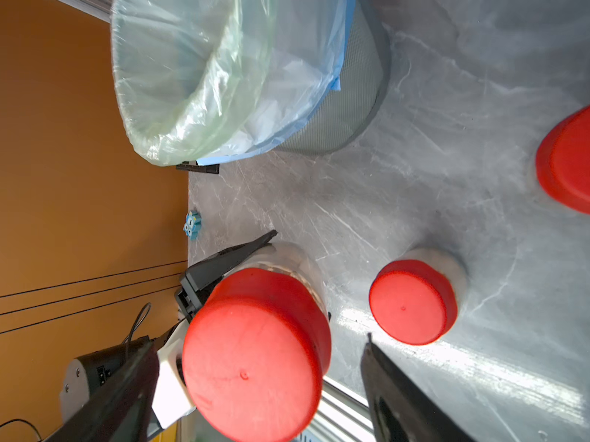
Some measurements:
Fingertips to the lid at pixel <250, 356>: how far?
0.8 cm.
